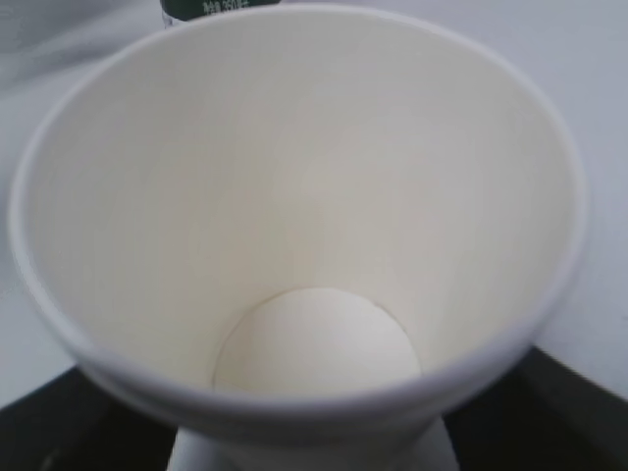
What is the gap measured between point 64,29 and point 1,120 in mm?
88

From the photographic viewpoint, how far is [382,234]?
133mm

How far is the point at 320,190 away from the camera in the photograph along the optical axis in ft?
0.427

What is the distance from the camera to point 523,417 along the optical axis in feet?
0.260

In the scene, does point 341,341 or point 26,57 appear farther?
point 26,57

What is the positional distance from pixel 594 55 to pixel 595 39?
1.8 cm

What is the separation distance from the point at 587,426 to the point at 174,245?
8.8 cm

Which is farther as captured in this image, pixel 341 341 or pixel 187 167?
pixel 341 341

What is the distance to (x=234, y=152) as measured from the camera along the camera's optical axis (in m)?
0.117

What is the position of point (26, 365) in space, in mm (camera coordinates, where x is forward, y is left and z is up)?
(142, 85, -43)

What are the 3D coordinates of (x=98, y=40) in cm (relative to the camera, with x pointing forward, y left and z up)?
(27.7, 12.4, 10.1)

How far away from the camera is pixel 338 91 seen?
0.363 ft

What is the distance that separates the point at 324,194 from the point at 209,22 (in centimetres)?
5.3

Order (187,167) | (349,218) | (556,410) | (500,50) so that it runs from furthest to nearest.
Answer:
(500,50) > (349,218) > (187,167) > (556,410)

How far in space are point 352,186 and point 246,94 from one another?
3.7 centimetres

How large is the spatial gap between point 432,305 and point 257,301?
5.4cm

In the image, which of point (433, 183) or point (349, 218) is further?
point (349, 218)

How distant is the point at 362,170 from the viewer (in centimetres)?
12.3

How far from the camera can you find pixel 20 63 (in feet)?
0.868

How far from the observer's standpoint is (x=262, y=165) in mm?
122

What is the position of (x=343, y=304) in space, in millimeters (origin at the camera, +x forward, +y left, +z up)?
(151, -9, -27)

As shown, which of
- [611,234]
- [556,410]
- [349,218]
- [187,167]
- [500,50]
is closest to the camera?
[556,410]

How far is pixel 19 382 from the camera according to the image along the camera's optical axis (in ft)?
0.455
